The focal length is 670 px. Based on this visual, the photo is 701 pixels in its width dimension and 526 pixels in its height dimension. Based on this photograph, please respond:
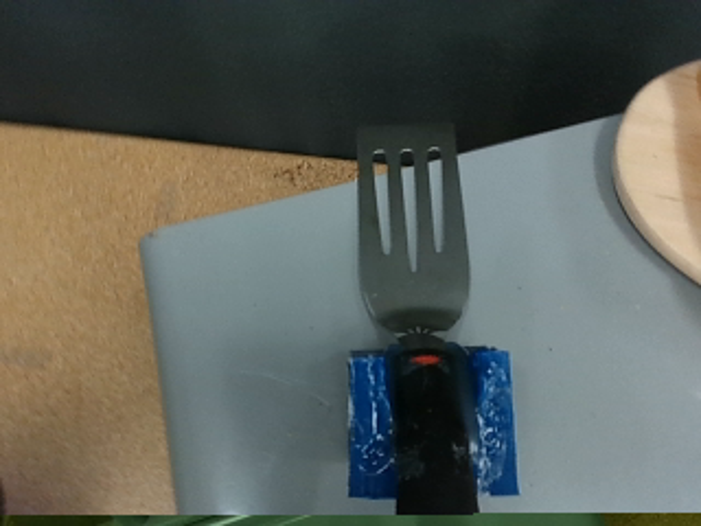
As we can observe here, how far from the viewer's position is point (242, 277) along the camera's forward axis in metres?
0.260

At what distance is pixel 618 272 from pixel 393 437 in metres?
0.120

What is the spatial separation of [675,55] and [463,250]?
258mm

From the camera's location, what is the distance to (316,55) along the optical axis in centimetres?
45.9

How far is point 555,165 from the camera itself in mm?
277

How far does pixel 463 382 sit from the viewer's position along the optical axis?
0.203 m

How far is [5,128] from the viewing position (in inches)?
22.80

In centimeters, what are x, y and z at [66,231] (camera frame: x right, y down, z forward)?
(-23.8, -2.5, 54.3)

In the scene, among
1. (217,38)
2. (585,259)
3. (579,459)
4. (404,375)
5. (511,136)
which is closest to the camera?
(404,375)

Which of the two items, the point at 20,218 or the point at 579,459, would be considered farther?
the point at 20,218

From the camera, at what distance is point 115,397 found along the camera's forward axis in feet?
1.619

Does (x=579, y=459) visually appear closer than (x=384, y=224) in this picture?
Yes

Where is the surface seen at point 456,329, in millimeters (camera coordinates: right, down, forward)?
(36, 25, 250)

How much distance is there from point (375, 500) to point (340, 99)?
1.109ft

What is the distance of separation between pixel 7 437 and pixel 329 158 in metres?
0.321

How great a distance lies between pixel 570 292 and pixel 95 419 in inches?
14.64

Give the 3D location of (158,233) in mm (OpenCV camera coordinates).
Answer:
(-81, -11, 269)

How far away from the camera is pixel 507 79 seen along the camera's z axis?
45.9 centimetres

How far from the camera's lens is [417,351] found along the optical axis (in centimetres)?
21.4

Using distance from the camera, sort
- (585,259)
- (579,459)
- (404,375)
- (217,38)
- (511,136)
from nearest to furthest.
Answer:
(404,375)
(579,459)
(585,259)
(217,38)
(511,136)

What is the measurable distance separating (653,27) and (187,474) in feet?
1.181

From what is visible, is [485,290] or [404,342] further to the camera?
[485,290]

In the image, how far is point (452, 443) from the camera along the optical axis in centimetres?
18.7
